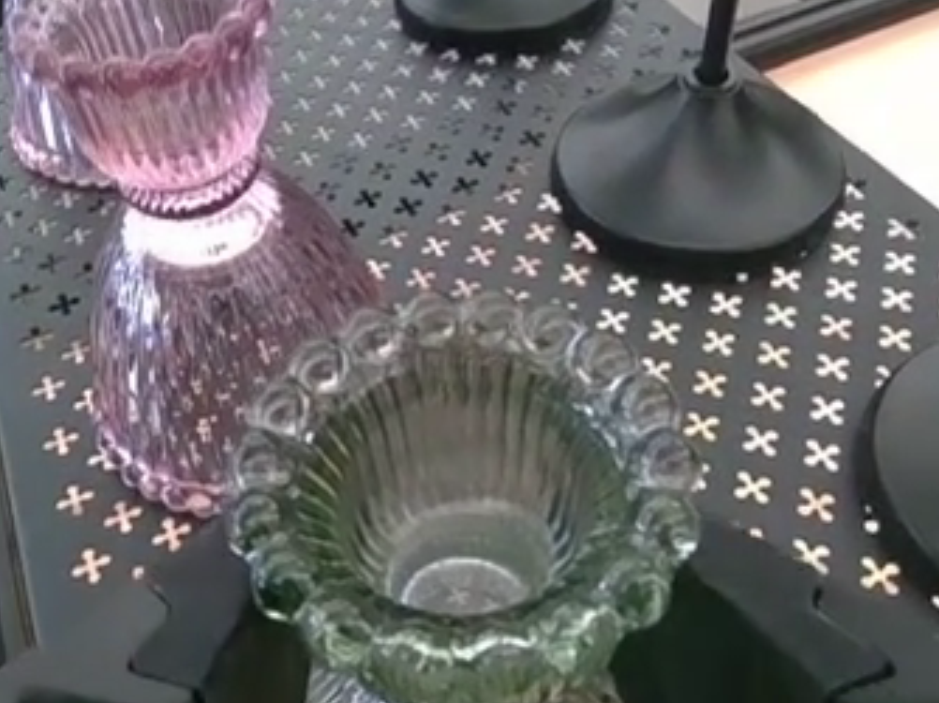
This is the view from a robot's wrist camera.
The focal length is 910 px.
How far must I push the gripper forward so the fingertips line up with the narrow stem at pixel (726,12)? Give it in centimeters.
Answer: 11.1
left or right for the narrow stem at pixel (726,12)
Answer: right
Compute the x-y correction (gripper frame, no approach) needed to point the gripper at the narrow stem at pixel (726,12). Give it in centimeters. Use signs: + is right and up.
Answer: (6.4, 5.8)
